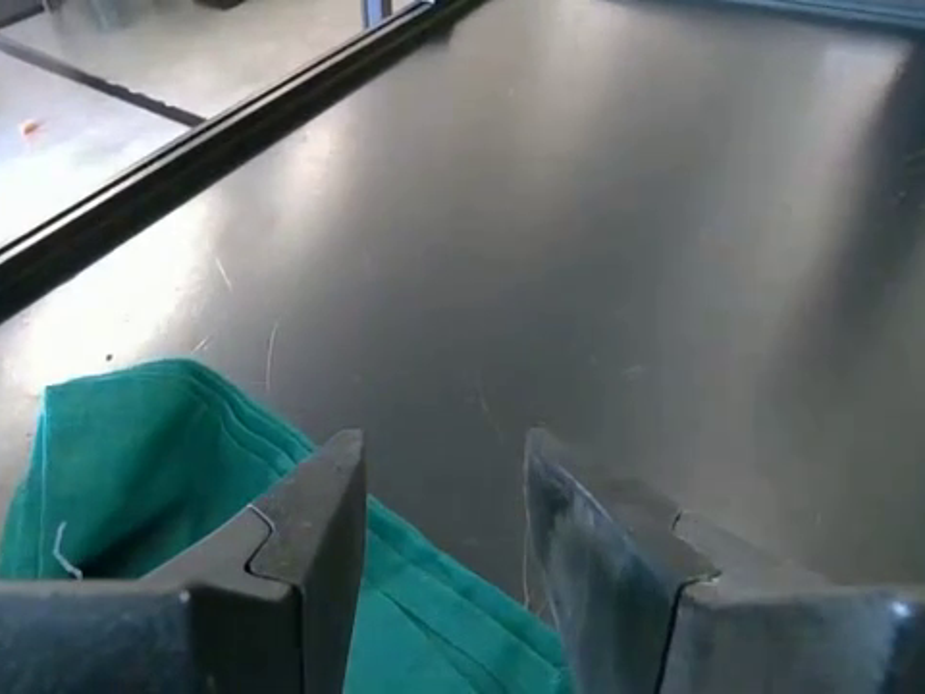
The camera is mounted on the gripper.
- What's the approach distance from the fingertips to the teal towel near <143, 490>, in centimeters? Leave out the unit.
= 9.5
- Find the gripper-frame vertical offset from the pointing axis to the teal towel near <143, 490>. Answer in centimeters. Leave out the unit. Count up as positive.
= -6.6
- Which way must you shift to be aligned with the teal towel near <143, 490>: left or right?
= left
